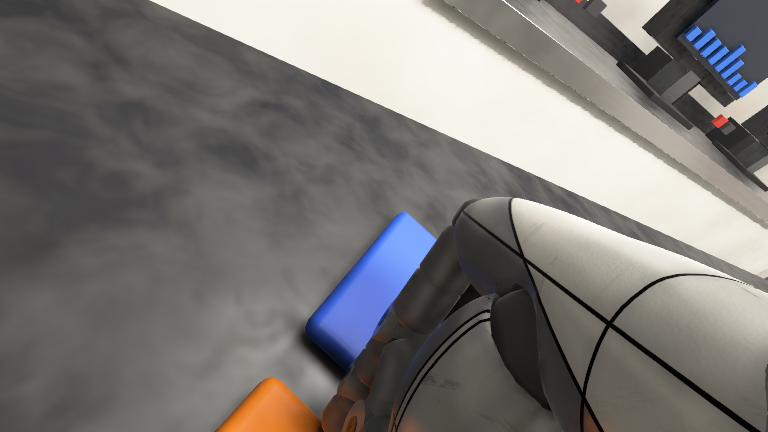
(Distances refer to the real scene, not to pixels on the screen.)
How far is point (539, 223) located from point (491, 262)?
14 millimetres

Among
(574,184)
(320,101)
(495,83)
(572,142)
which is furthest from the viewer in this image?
(574,184)

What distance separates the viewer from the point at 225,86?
0.29 meters

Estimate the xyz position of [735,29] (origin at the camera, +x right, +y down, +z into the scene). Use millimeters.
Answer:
(1027, -545, 1225)

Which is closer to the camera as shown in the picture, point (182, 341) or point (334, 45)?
point (182, 341)

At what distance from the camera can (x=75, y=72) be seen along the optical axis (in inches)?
8.92

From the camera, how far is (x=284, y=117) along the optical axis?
311 mm

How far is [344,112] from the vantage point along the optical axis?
367mm

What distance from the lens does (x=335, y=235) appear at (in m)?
0.26

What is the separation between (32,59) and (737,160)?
7.800 ft

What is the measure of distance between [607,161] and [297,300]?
4.362 ft

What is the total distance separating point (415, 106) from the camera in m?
0.99

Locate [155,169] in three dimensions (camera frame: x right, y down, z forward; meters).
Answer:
(-0.118, -0.024, 0.217)

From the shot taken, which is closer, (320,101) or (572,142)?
(320,101)

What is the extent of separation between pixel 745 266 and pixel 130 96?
9.529 ft

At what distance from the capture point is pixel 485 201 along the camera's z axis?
129 mm

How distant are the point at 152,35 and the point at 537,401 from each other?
31.8 cm

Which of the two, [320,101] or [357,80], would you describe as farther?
[357,80]

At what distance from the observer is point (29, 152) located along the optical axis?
185 mm

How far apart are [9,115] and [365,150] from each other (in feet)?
0.72

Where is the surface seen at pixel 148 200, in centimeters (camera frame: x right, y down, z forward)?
(-11.4, -0.8, 20.3)

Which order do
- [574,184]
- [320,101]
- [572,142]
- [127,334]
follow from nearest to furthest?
[127,334]
[320,101]
[572,142]
[574,184]

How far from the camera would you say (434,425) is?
0.08 meters
